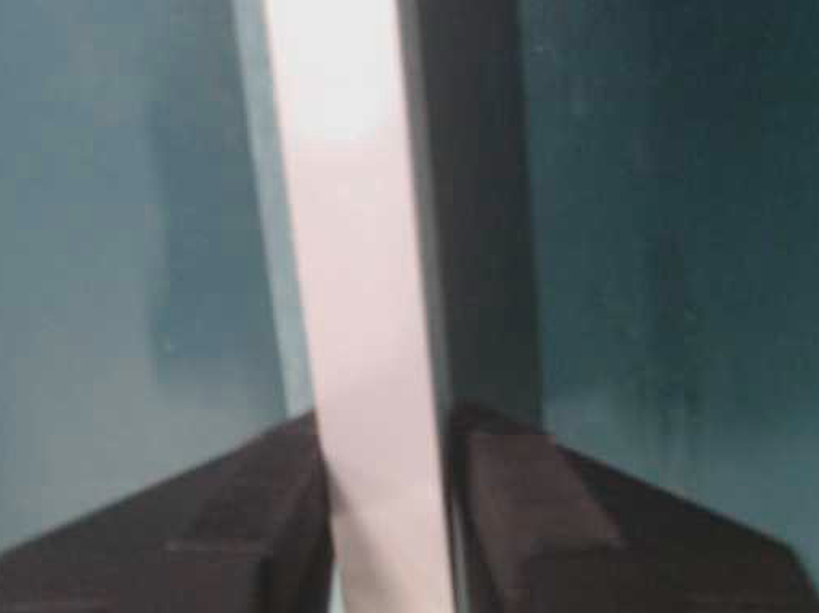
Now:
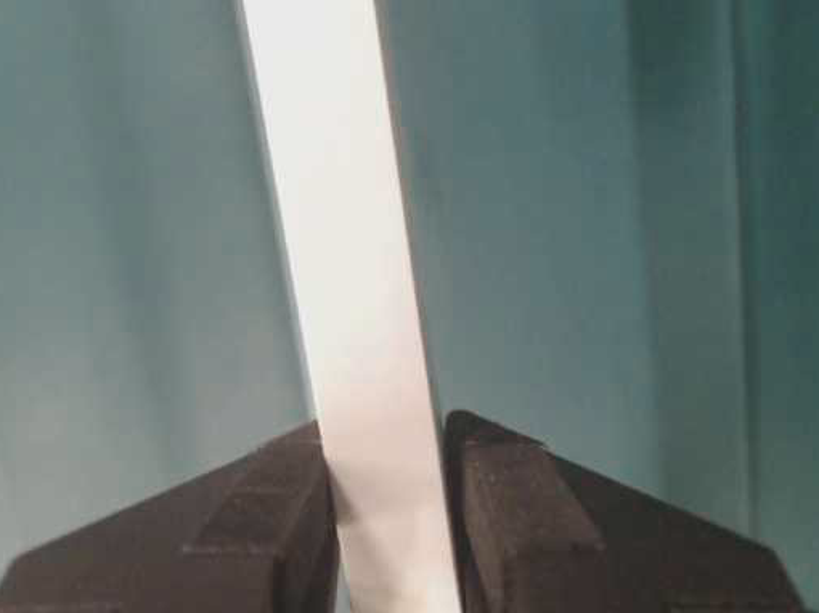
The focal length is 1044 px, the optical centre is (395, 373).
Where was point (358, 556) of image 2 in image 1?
moved
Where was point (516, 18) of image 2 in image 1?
out of view
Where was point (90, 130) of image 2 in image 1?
out of view
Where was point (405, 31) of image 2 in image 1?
out of view
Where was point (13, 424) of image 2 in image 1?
out of view
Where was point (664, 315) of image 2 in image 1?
out of view
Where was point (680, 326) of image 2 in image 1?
out of view
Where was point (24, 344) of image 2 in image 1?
out of view
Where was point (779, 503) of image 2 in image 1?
out of view
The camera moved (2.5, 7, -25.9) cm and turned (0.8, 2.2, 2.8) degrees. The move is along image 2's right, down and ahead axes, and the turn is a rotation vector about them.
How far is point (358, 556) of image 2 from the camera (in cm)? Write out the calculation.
Match in image 1: it moved, so can't triangulate
Depth by eye ≈ 14.0 cm
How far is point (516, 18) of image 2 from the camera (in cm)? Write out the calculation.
Match in image 1: out of view, so can't triangulate
Depth by eye ≈ 41.2 cm
